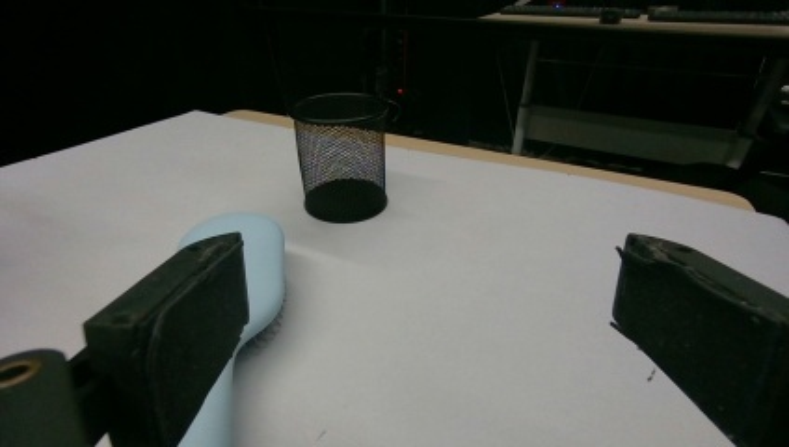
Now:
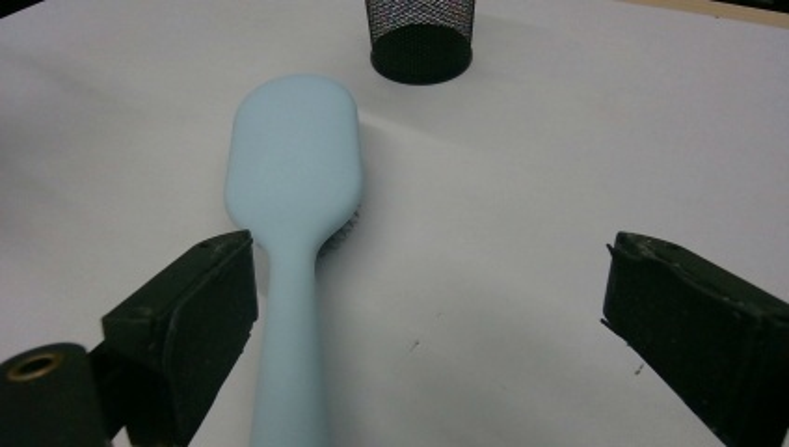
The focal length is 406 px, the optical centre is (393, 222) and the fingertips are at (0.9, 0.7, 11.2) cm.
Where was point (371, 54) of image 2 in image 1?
[304, 201]
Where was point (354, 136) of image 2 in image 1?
[280, 258]
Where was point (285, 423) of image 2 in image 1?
out of view
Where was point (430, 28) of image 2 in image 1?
[354, 182]
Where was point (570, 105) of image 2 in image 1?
[464, 234]
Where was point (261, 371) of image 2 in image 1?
out of view
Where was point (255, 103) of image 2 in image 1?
[198, 232]
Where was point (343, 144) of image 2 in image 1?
[268, 262]
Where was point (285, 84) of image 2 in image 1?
[225, 219]
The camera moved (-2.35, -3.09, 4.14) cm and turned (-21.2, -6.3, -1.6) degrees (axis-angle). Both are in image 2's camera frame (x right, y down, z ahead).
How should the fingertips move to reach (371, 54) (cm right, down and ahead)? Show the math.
Same point in image 1: (304, 201)
Lens distortion: small
Without the rotation = (304, 201) rotated by (21.2, 6.3, 1.6) degrees = (347, 40)
Parallax in x = 347 − 371 = -24 px
Pixels from centre = 347 − 393 = -46 px
Depth = (focal length × move right − pixels from centre × move ahead) ÷ parallax = (406 × (-2.35) − (-46) × 4.14) ÷ (-24) = (-954.1 − (-190.44)) ÷ (-24) = -763.66 ÷ (-24) = 31.8 cm
Right of the camera = (x − centre x) × depth ÷ focal length = (371 − 393) × 31.8 ÷ 406 = -1.7 cm
Down from the camera = (y − centre y) × depth ÷ focal length = (54 − 222) × 31.8 ÷ 406 = -13.2 cm
Offset = (right, down, depth) − fingertips = (-1.7, -13.2, 31.8) − (0.9, 0.7, 11.2) = (-2.6, -13.9, 20.6) cm
Between the fingers? no
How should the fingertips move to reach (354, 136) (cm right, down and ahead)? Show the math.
Same point in image 1: (280, 258)
Lens distortion: small
Without the rotation = (280, 258) rotated by (21.2, 6.3, 1.6) degrees = (325, 103)
Parallax in y = 103 − 136 = -33 px
Pixels from centre = 103 − 222 = -119 px
Depth = (focal length × move down − pixels from centre × move ahead) ÷ parallax = (406 × (-3.09) − (-119) × 4.14) ÷ (-33) = (-1254.54 − (-492.66)) ÷ (-33) = -761.88 ÷ (-33) = 23.1 cm
Right of the camera = (x − centre x) × depth ÷ focal length = (354 − 393) × 23.1 ÷ 406 = -2.2 cm
Down from the camera = (y − centre y) × depth ÷ focal length = (136 − 222) × 23.1 ÷ 406 = -4.9 cm
Offset = (right, down, depth) − fingertips = (-2.2, -4.9, 23.1) − (0.9, 0.7, 11.2) = (-3.1, -5.6, 11.9) cm
Between the fingers? no
